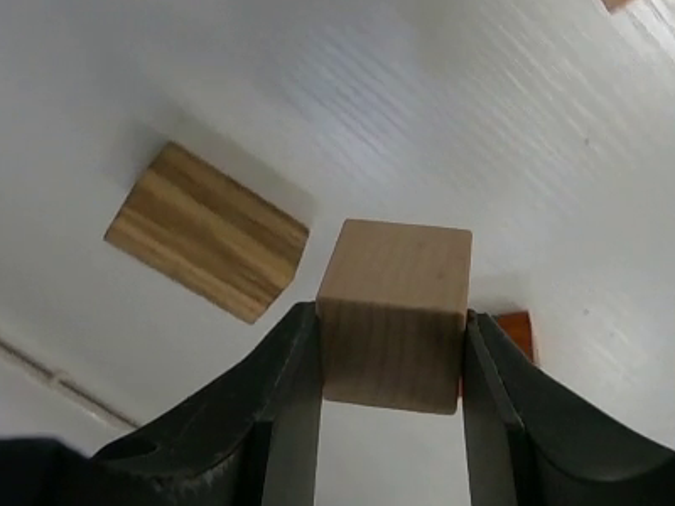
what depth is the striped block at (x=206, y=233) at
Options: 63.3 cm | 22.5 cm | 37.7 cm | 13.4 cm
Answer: 22.5 cm
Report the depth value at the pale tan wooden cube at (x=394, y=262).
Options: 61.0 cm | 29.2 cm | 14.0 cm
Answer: 14.0 cm
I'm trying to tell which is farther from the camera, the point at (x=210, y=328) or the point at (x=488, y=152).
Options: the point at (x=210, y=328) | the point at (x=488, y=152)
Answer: the point at (x=210, y=328)
